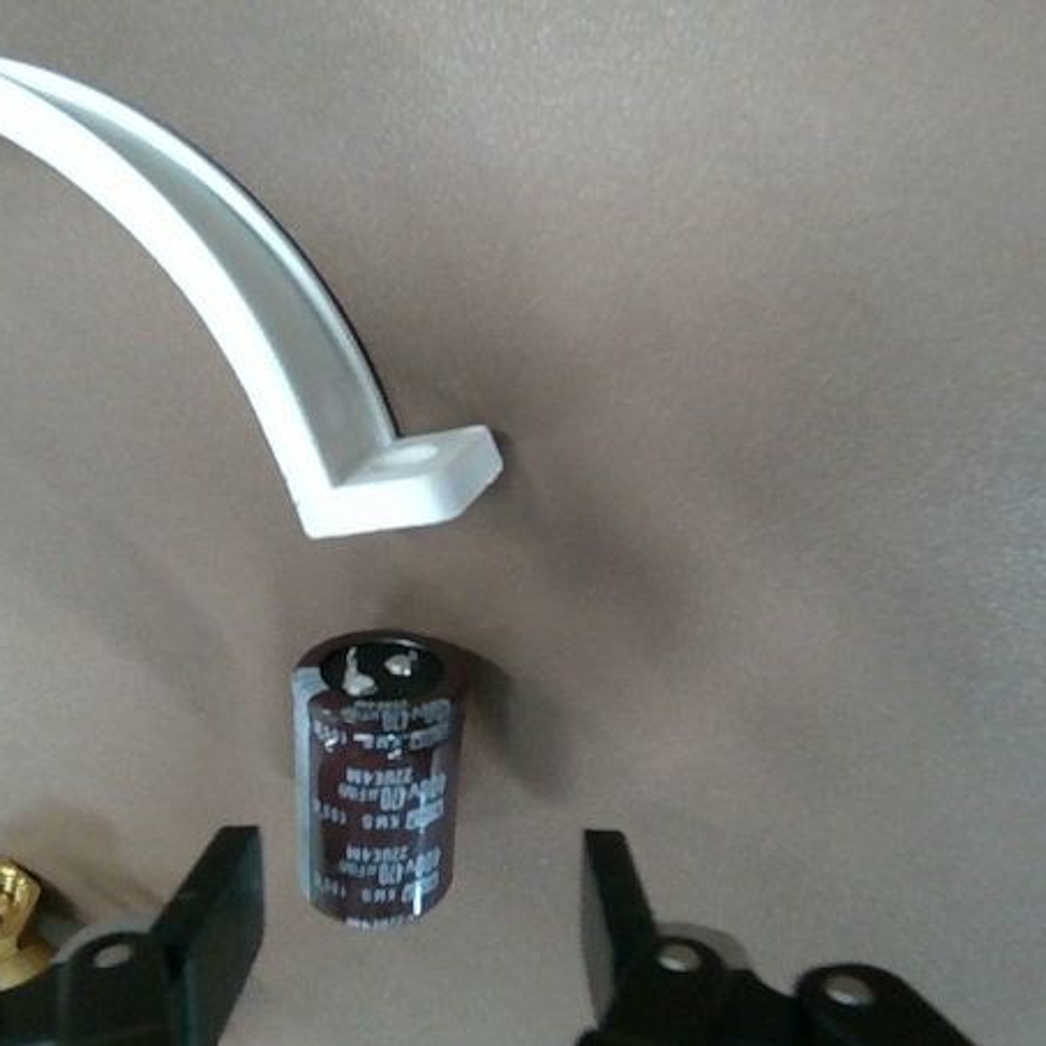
**Question:** If the image were flipped vertically, which would be further left, the white curved clamp or the dark brown electrolytic capacitor?
**Answer:** the white curved clamp

**Question:** Which side of the white curved clamp is the dark brown electrolytic capacitor not on, left or right?
**Answer:** left

